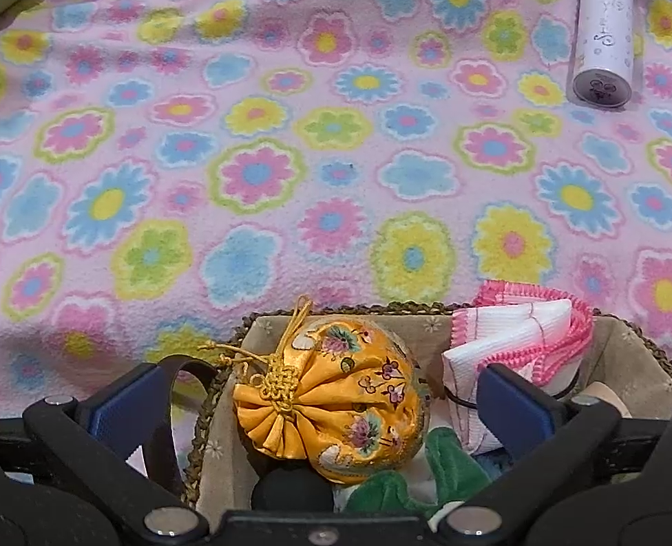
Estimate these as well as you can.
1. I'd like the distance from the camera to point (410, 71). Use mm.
Roughly 481mm from the viewpoint.
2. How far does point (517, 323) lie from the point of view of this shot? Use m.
Roughly 0.242m.
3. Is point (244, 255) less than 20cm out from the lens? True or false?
False.
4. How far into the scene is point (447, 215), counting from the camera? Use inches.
Somewhere near 12.3in.
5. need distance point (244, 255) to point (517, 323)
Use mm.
Somewhere around 159mm.
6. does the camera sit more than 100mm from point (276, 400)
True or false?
True.
